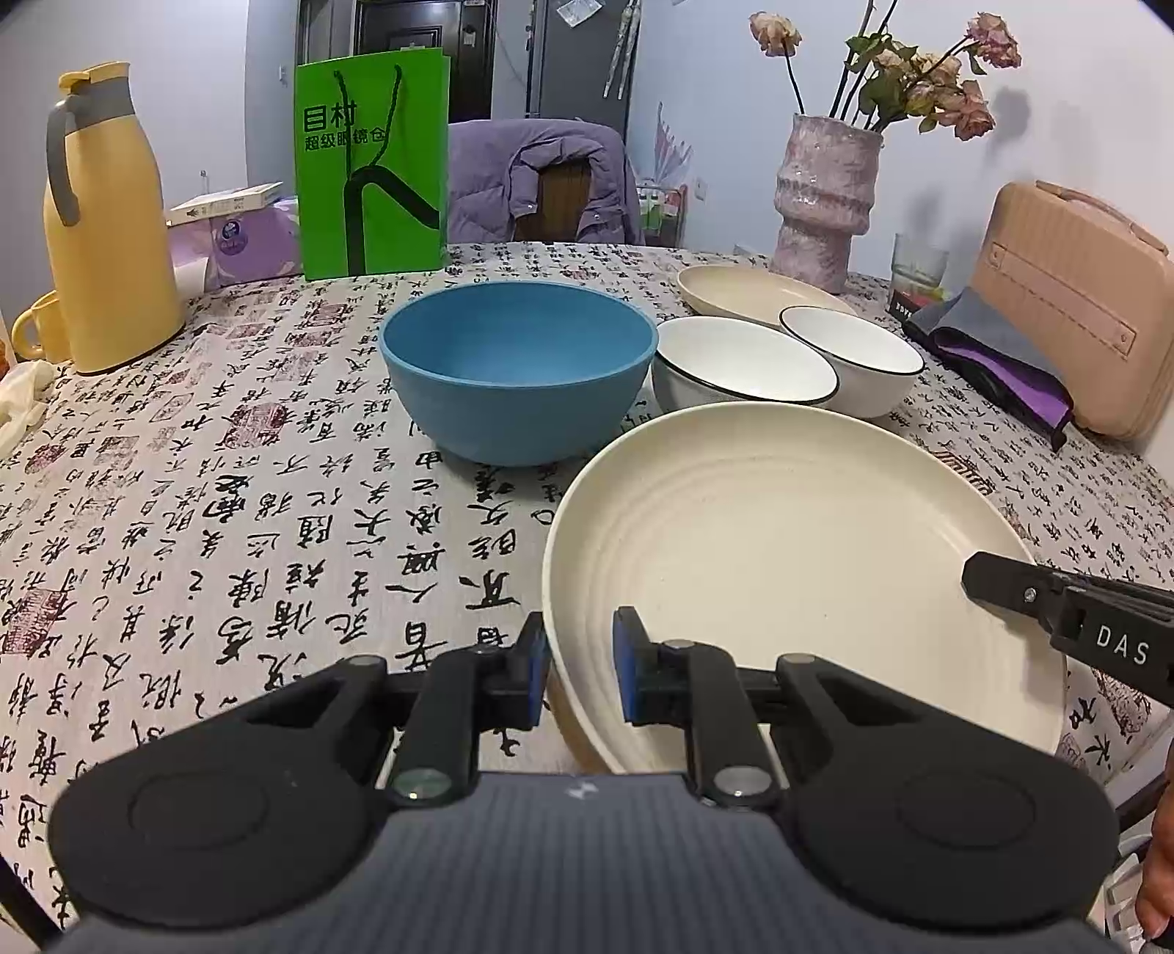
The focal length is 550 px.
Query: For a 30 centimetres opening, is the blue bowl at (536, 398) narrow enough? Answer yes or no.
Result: Yes.
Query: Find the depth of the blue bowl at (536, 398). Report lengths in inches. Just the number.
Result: 9.3
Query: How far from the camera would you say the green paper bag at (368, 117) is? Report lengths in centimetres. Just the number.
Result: 47.2
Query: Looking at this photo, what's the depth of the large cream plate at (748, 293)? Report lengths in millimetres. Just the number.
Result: 590
